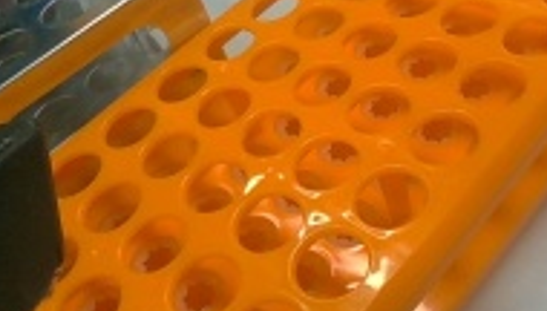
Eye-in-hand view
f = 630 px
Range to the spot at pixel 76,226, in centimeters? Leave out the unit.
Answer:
18.2
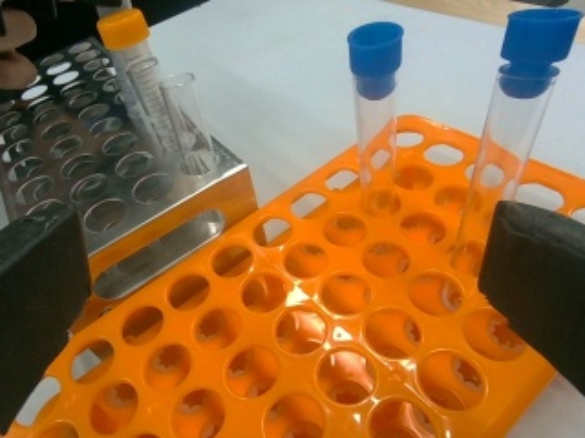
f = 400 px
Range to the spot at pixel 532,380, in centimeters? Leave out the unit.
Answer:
12.6
